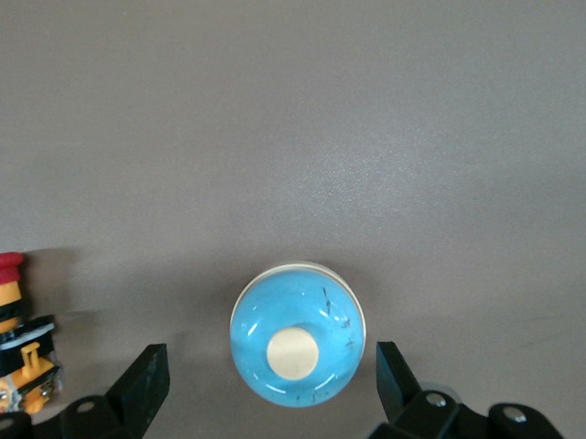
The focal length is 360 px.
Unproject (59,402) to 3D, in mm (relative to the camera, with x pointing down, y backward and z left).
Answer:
(92, -178, 120)

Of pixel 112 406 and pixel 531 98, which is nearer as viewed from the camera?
pixel 112 406

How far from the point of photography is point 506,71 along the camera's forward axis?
0.580 ft

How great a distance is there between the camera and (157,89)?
0.598 feet

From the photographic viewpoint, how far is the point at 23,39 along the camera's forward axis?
0.608ft

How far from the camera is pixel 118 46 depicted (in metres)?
0.184

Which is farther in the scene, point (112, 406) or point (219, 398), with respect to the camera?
point (219, 398)

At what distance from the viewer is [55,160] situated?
0.599ft

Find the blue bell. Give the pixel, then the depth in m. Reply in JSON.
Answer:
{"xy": [298, 346], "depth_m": 0.142}

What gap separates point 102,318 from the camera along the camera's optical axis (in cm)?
17.9

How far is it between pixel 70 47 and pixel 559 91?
0.252m

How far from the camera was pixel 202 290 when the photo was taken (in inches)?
7.04

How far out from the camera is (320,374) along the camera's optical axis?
0.470ft

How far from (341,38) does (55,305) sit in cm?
20.0

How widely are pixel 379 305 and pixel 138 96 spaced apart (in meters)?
0.163

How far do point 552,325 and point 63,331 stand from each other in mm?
245

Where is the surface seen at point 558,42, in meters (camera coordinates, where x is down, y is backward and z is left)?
(-0.090, -0.176, -0.132)
